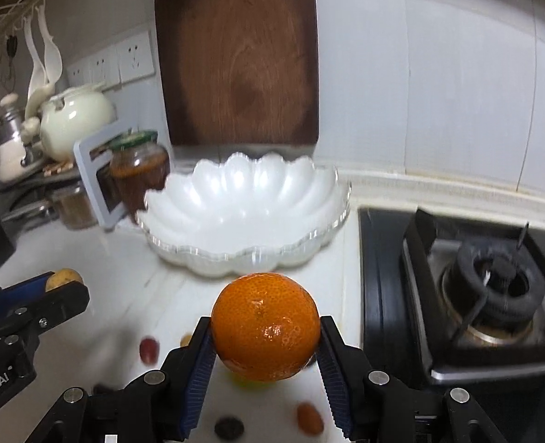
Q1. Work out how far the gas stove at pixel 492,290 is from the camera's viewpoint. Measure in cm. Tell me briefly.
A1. It's 21.6 centimeters away.

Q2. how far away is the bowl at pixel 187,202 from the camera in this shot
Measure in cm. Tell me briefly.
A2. Approximately 44.0 centimeters.

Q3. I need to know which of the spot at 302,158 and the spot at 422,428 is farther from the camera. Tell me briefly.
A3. The spot at 302,158 lies farther out.

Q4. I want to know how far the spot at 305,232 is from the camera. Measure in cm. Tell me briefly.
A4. It's about 38.0 centimeters away.

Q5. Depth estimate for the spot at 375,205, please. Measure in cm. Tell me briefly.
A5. It's about 45.6 centimeters away.

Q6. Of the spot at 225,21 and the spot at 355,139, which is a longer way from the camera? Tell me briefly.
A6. The more distant is the spot at 355,139.

